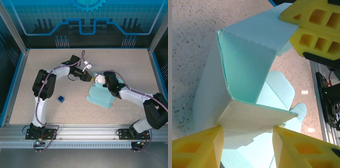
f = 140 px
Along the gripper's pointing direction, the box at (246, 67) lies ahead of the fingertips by 9 millimeters.
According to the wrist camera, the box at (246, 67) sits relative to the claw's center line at 45 millimeters up.
